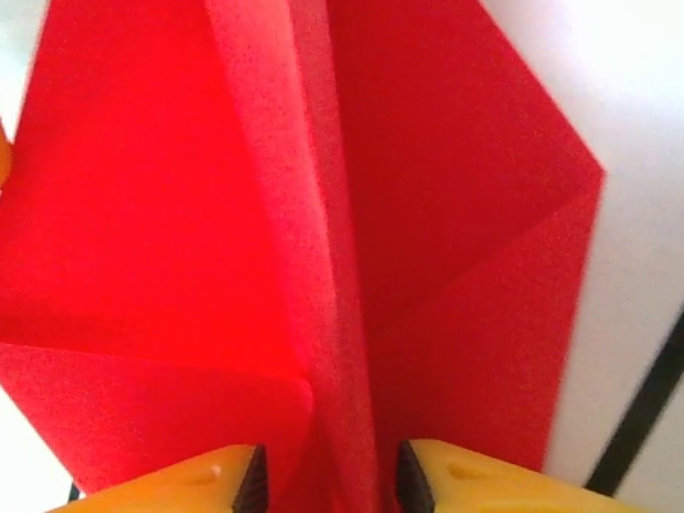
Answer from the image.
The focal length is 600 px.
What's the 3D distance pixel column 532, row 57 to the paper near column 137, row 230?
~7 cm
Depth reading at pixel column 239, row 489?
~8 cm
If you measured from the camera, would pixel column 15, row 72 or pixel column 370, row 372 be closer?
pixel column 370, row 372
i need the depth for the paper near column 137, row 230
~10 cm
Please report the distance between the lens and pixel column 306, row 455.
~10 cm
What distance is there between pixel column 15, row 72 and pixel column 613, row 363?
~15 cm
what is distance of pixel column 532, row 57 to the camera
~9 cm
